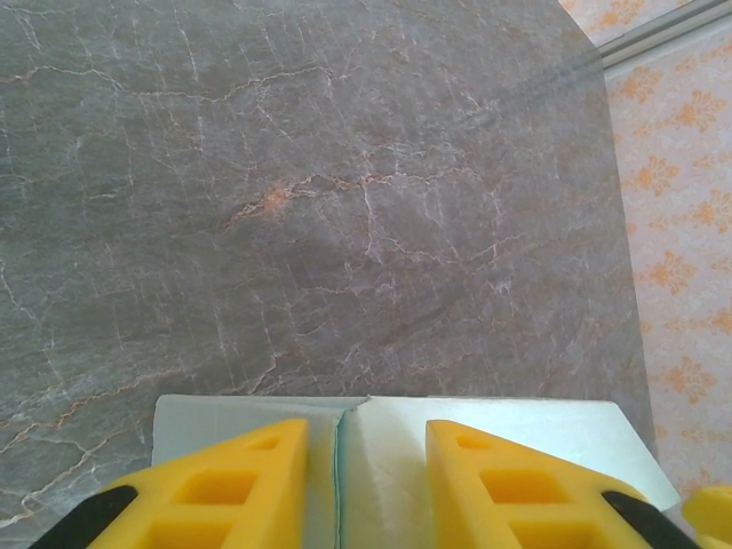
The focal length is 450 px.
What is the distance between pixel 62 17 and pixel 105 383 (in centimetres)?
13.0

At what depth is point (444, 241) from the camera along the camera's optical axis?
0.987 ft

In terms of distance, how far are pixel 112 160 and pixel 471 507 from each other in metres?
0.16

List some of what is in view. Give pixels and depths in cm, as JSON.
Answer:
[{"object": "paper box", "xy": [383, 493], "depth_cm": 8.5}]

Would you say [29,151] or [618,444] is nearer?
[29,151]

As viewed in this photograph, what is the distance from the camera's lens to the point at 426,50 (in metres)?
0.32

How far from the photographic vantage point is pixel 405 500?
87 millimetres

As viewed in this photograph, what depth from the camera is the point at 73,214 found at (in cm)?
15.1

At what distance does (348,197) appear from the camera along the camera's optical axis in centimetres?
24.4

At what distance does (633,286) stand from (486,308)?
376 millimetres

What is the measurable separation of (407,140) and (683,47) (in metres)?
0.58

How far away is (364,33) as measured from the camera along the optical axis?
27.4cm

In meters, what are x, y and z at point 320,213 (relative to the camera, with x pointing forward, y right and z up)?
(0.229, -0.020, 0.032)

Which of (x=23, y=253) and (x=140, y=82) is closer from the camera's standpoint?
(x=23, y=253)

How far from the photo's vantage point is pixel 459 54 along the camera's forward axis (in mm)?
355

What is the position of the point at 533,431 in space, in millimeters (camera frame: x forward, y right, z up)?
(141, 54, -49)

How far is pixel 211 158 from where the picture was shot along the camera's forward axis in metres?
0.19
